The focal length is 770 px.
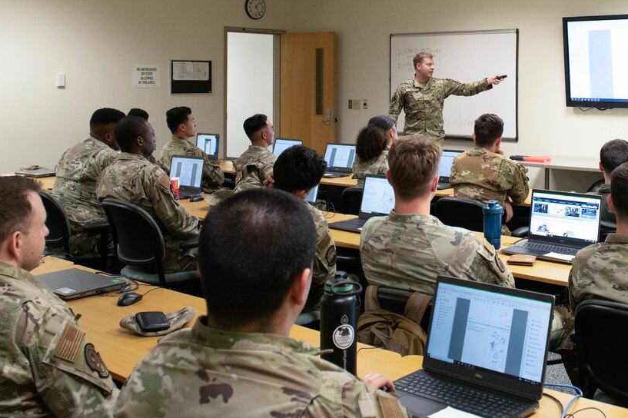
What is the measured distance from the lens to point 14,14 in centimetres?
799

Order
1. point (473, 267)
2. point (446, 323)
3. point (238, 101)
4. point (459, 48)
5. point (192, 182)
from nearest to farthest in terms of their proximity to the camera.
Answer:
point (446, 323), point (473, 267), point (192, 182), point (459, 48), point (238, 101)

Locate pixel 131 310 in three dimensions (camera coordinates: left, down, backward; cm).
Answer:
(66, 37, -283)

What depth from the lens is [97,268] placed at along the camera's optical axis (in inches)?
204

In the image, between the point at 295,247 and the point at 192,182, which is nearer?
the point at 295,247

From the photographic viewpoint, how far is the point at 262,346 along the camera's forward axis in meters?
1.26

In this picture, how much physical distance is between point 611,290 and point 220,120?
7.87 meters

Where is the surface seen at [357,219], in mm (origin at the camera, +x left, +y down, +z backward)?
(-268, 64, -4796)

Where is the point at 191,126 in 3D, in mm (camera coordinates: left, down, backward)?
(1051, -712, -6694)

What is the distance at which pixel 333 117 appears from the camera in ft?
33.4

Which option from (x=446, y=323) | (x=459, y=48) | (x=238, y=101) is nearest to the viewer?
(x=446, y=323)

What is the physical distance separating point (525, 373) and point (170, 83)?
26.4ft

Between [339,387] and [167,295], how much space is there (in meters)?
1.89

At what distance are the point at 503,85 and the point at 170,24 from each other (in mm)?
3996

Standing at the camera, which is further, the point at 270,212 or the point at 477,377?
the point at 477,377

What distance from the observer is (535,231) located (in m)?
3.97

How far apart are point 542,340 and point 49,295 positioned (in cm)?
122

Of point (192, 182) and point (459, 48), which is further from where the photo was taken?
point (459, 48)

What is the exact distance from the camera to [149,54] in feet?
30.1

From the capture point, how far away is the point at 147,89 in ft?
30.1

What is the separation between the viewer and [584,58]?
769 cm

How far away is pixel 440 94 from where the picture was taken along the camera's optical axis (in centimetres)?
794

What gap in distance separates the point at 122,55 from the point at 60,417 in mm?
7627
